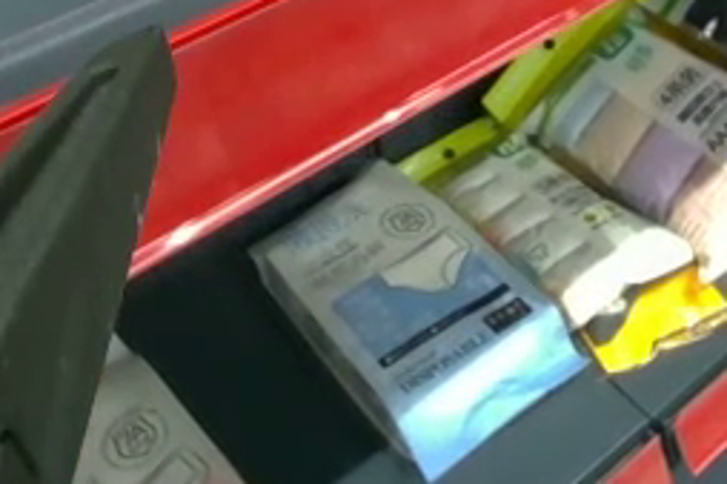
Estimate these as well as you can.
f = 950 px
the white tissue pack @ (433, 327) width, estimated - 12.5 centimeters
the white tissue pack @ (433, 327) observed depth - 56.6 centimeters
